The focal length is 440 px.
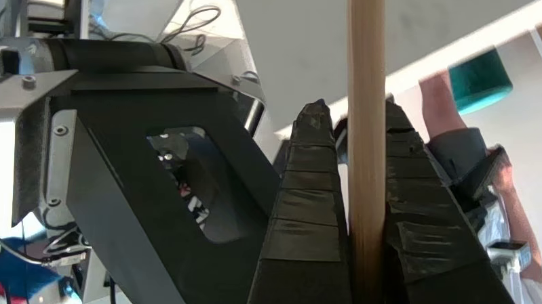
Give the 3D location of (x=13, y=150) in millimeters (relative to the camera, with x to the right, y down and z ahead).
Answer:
(-218, -2, 389)

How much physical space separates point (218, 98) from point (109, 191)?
16.6 centimetres

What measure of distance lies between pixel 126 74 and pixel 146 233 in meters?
0.20

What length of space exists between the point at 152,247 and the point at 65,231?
21.9 centimetres

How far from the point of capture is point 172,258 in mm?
332

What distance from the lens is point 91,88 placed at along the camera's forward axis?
0.42m

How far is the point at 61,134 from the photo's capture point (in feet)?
1.35

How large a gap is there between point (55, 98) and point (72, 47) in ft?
0.38

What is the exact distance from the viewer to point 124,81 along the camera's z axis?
45.3 cm

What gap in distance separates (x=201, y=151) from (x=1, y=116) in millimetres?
167

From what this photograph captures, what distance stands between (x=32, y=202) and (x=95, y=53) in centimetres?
17.1

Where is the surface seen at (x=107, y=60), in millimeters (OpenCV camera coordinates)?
(-182, -102, 499)

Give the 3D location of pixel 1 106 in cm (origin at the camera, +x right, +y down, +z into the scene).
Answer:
(-21.9, -3.7, 37.3)

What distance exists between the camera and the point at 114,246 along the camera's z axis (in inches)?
15.26

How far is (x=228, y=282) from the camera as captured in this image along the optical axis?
1.109 ft

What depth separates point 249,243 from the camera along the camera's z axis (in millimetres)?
369

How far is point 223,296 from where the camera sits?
32.8 centimetres

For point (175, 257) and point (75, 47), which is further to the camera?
point (75, 47)

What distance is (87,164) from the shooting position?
39.9 cm
